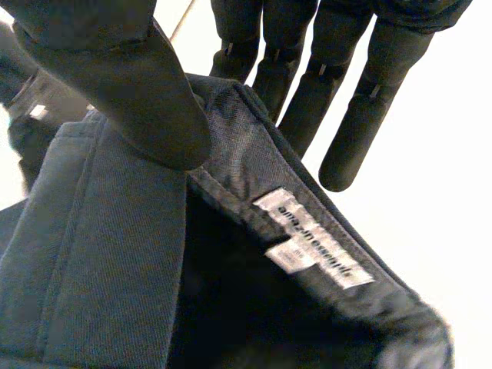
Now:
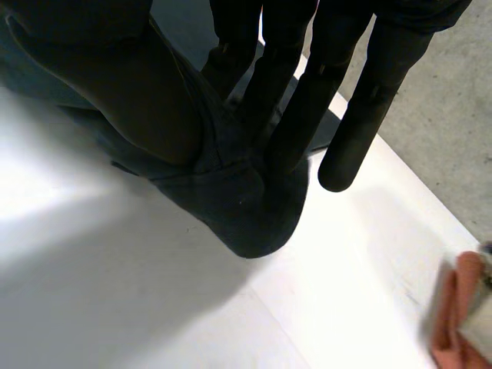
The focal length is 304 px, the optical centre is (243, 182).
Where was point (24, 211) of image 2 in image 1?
out of view
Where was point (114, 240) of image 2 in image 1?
out of view
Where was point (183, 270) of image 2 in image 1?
out of view
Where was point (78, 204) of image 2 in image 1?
out of view
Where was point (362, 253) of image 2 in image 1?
out of view
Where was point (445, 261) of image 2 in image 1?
out of view
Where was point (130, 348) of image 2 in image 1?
out of view
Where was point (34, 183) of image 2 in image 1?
out of view
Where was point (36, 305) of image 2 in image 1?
out of view
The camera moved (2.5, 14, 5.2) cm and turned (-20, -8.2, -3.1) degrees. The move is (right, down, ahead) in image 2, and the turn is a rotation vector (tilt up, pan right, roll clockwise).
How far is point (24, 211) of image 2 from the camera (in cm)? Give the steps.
In image 1: out of view, so can't triangulate
Depth by eye ≈ 13.7 cm
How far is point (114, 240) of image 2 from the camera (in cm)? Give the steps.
In image 1: out of view, so can't triangulate
Depth by eye ≈ 15.3 cm
